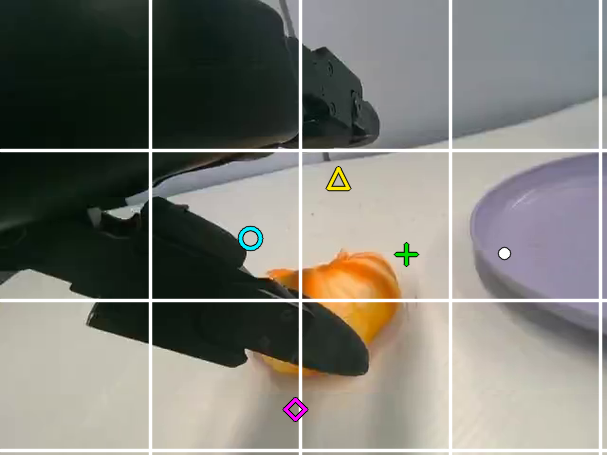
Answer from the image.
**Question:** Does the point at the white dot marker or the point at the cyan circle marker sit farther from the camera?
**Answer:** point at the cyan circle marker

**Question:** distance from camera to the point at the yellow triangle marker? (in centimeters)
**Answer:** 50.4

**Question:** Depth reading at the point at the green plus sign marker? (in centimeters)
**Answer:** 30.8

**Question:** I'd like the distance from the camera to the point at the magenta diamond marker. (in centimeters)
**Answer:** 20.8

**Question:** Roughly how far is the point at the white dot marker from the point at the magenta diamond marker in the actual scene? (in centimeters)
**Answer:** 17.6

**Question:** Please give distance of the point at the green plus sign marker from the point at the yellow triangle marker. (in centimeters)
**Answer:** 21.9

